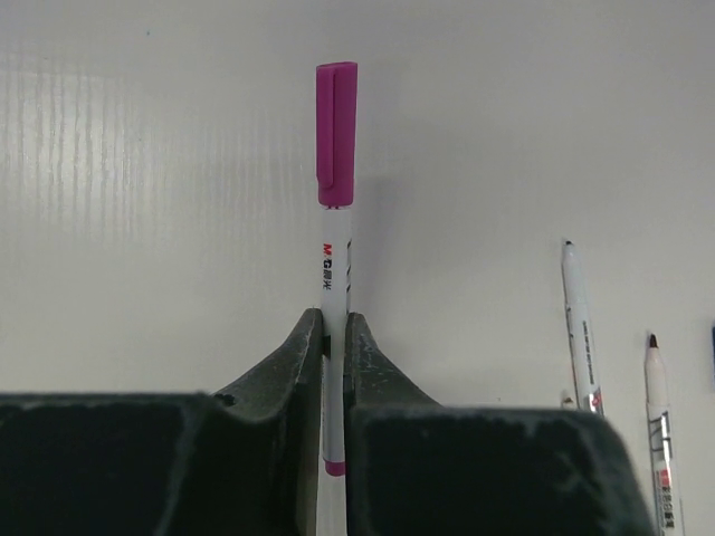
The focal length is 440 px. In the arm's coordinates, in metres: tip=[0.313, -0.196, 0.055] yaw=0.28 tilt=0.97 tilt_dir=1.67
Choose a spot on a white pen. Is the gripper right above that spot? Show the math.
White pen: pixel (664, 508)
Where the gripper would land: (336, 321)
Offset right in the picture ≈ -0.010 m (measured parallel to the ground, though from here the point appears right of the landing spot)
Offset up in the picture ≈ -0.005 m
Picture right, in the arm's axes = (cos(yaw), sin(yaw)) = (cos(0.28), sin(0.28)) = (0.961, 0.276)
Picture up, in the arm's axes = (-sin(yaw), cos(yaw)) = (-0.276, 0.961)
Move = offset right × picture right + offset up × picture up = -0.010 × (0.961, 0.276) + (-0.005) × (-0.276, 0.961) = (-0.008, -0.008) m
Goal = tip + move = (0.313, -0.196) + (-0.008, -0.008) = (0.305, -0.204) m
Length of the move = √((-0.008)² + (-0.008)²) = 0.011 m
Lined up (within 0.02 m)? 0.011 < 0.02, so yes
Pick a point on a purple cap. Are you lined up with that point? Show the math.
Purple cap: pixel (336, 78)
Where the gripper would land: (336, 321)
Offset right in the picture ≈ -0.015 m
Offset up in the picture ≈ 0.069 m
Picture right, in the arm's axes = (cos(yaw), sin(yaw)) = (cos(0.28), sin(0.28)) = (0.961, 0.276)
Picture up, in the arm's axes = (-sin(yaw), cos(yaw)) = (-0.276, 0.961)
Move = offset right × picture right + offset up × picture up = -0.015 × (0.961, 0.276) + 0.069 × (-0.276, 0.961) = (-0.033, 0.062) m
Goal = tip + move = (0.313, -0.196) + (-0.033, 0.062) = (0.280, -0.134) m
Length of the move = √((-0.033)² + 0.062²) = 0.070 m
Lined up (within 0.02 m)? 0.070 ≥ 0.02, so no
